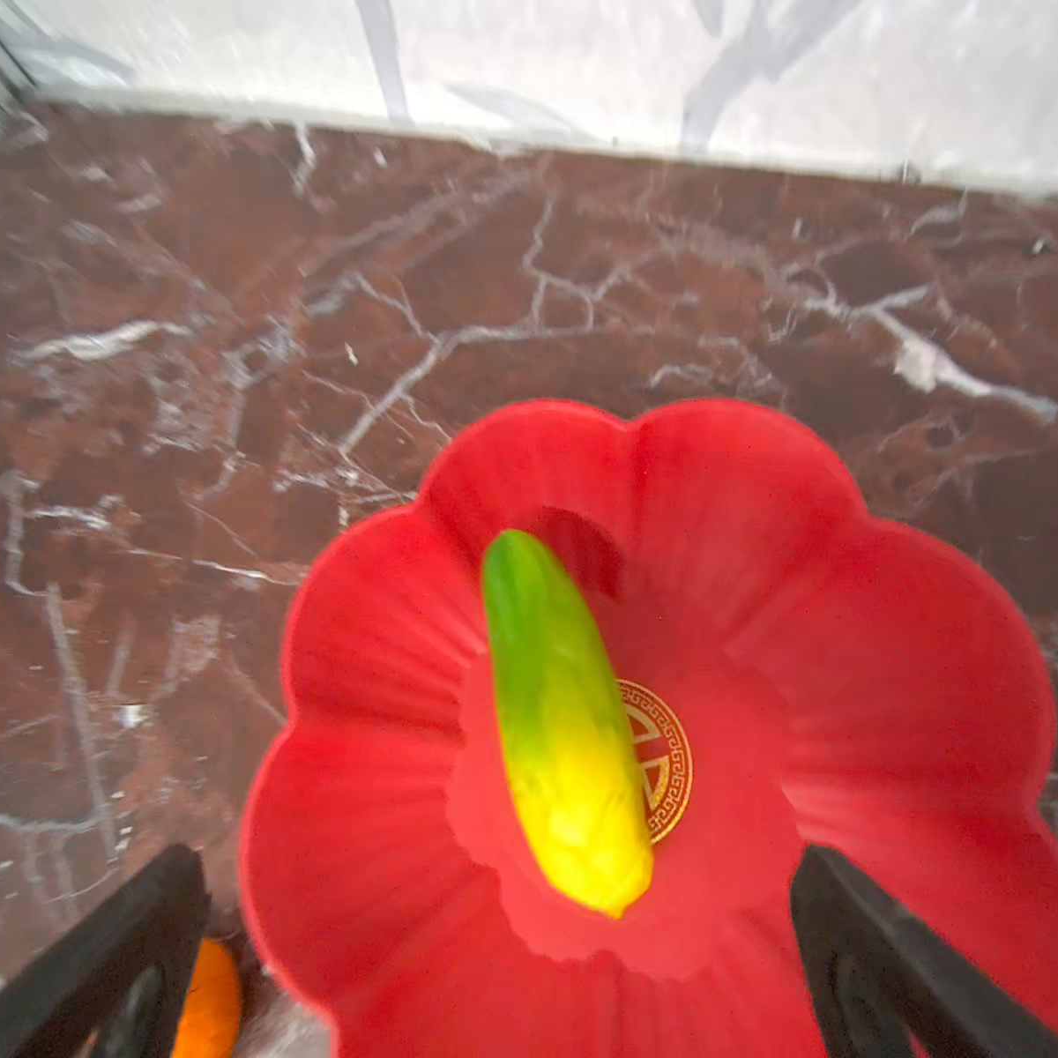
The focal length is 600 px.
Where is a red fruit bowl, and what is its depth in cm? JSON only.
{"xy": [828, 659], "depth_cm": 21.6}
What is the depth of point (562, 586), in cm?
21.8
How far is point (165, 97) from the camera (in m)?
0.466
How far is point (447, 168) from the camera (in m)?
0.369
